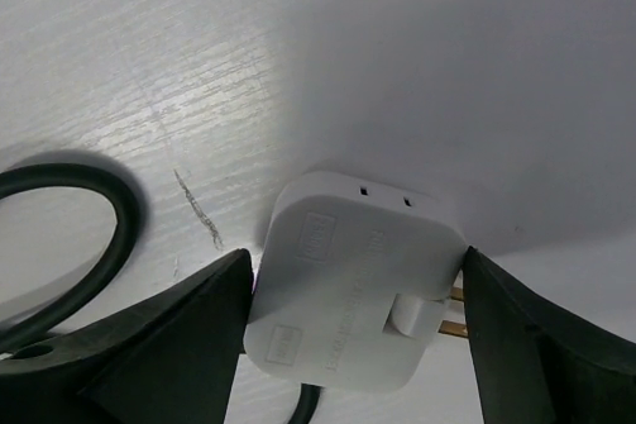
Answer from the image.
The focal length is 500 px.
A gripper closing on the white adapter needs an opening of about 2.1 inches.
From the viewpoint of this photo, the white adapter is 5.4 inches away.
